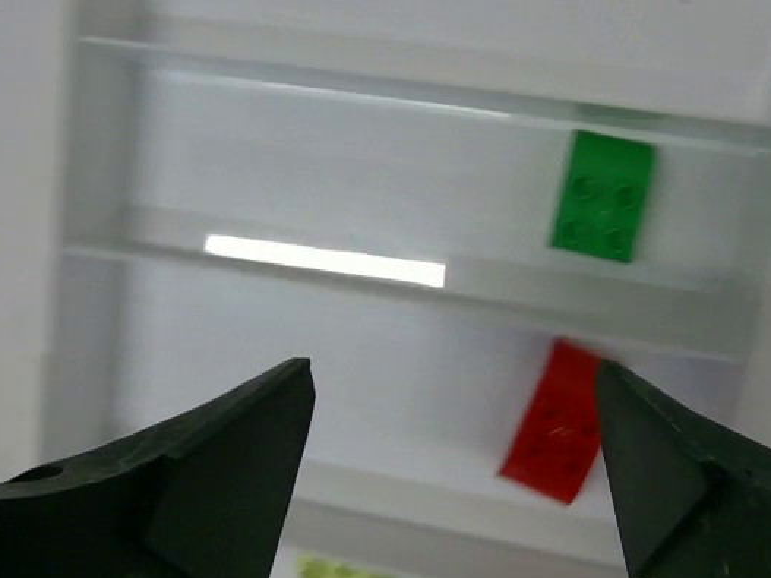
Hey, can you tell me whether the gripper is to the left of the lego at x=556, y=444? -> Yes.
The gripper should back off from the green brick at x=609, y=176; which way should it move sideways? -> left
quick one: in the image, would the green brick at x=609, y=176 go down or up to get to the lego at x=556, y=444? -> down
